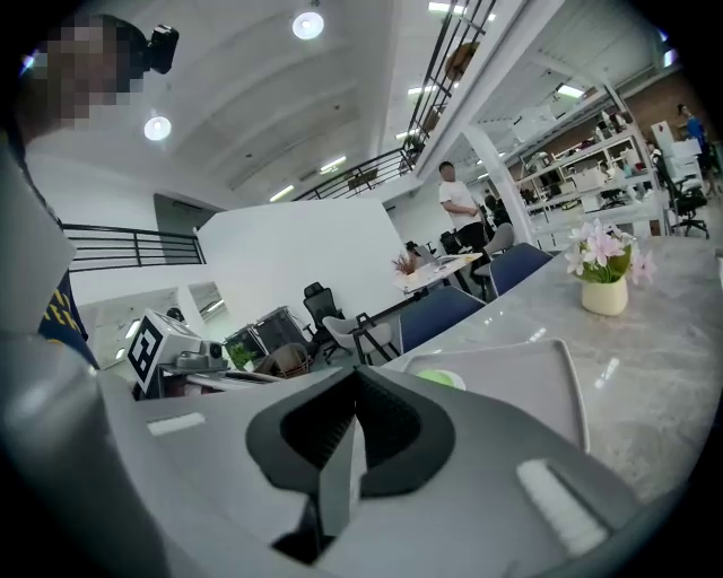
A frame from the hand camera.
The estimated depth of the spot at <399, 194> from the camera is 14 ft.
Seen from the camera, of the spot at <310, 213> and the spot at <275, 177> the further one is the spot at <275, 177>.
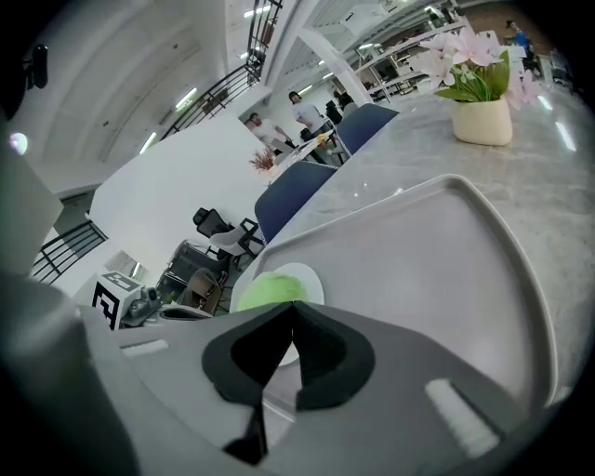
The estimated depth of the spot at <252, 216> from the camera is 9 ft.
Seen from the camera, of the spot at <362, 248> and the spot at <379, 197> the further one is the spot at <379, 197>.
